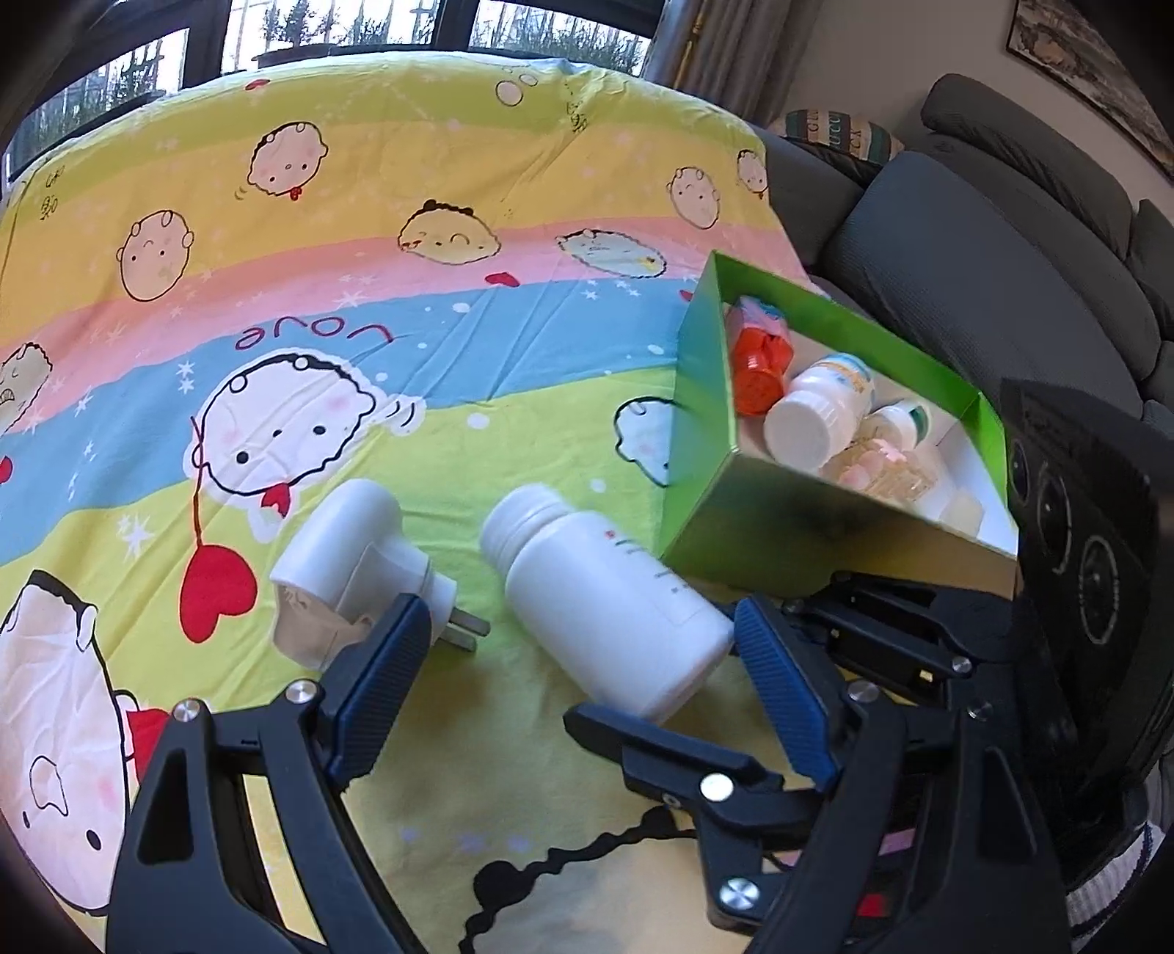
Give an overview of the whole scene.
The view is of a room where a bright striped sheet with cartoon faces covers a broad surface, with a few white items and an open green box on it. Black gripper parts fill the lower part of the view. Behind are a dark grey sofa, a curtain and windows with plants outside.
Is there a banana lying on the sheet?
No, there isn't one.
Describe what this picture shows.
A black gripper with blue pads reaches over a colourful cartoon-print sheet towards a white bottle, with a white plug-in device and an open green box of small containers nearby.
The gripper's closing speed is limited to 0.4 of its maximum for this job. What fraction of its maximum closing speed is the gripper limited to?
It is limited to 0.4 of its maximum closing speed.
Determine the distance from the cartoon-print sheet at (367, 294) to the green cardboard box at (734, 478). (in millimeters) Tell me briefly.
That's roughly 273 mm.
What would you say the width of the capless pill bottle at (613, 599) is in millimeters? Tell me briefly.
About 42 mm across.
